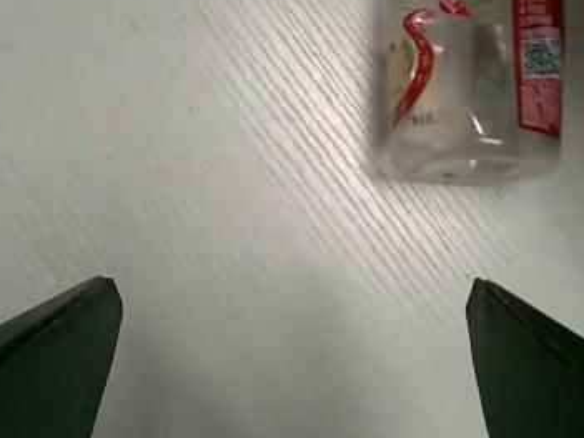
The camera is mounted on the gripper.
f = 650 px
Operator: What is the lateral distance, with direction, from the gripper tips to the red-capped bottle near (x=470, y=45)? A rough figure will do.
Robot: Best guess: 5cm to the right.
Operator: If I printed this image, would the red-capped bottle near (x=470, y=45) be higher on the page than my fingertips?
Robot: Yes.
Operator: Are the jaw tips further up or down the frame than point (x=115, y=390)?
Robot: The jaw tips are further up in the frame.
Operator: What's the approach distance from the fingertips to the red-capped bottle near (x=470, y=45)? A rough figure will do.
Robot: About 10cm along the axis.
